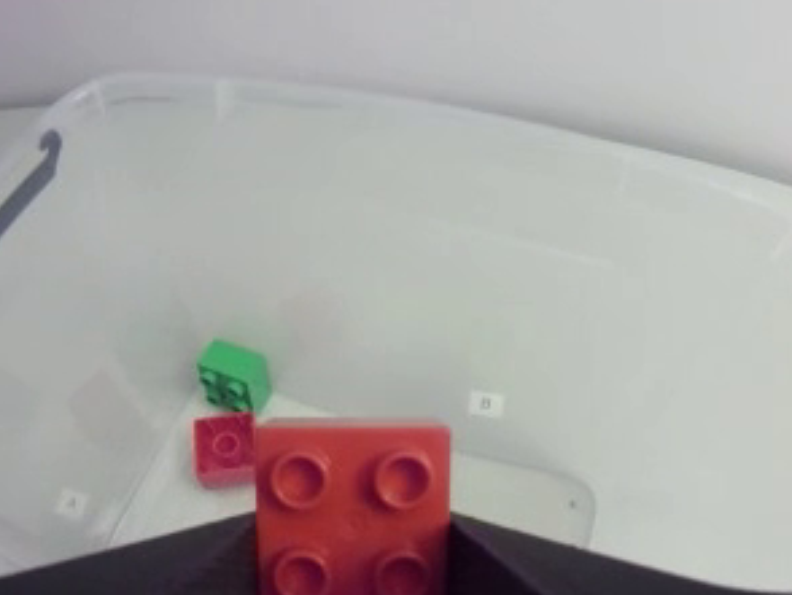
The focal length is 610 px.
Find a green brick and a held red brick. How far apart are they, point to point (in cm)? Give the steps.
Green brick: pixel (230, 362), depth ≈ 31.1 cm
Held red brick: pixel (351, 518), depth ≈ 9.6 cm
Offset in the image plane ≈ 7.0 cm
Depth offset = 31.1 - 9.6 = 21.5 cm
Straight-line distance = √(offset in the image plane² + depth offset²) = √(7.0² + 21.5²) = 22.6 cm
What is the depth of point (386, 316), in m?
0.362
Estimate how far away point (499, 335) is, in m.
0.347
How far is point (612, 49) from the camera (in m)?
0.402
